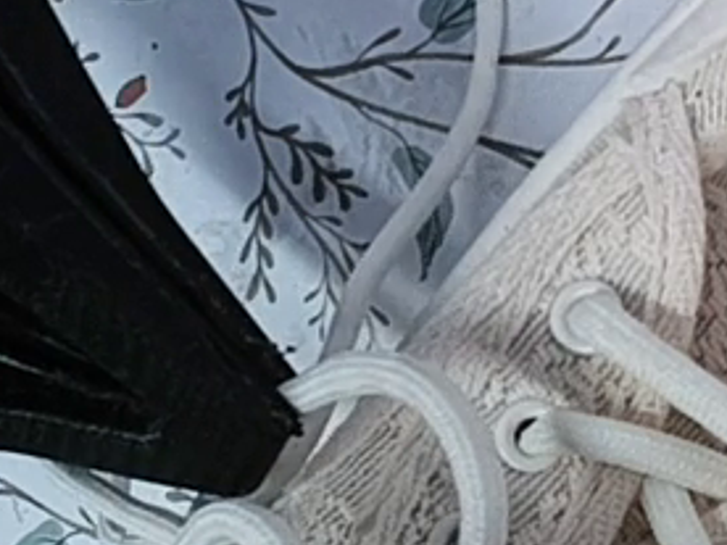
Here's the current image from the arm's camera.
- How far is the point at <148, 433> to the point at <538, 93> in centimeters? No need to be exact.
- Roughly 10cm
- From this vantage point, how far off is the point at <59, 530> in centimeters? No need to be exact.
- Roughly 21cm
- Of the point at <446, 164> and the point at <599, 483>, which one is farther from the camera?
- The point at <446, 164>
- Of the two, the point at <617, 98> and the point at <538, 93>, which one is farther back?
- The point at <538, 93>
- If I'm looking through this camera, how far away is the point at <675, 238> in centimeters? No need to be exact.
- Roughly 10cm
- How far away from the viewer does the point at <148, 433> sit in centimeters? No need to be exact.
- Roughly 11cm
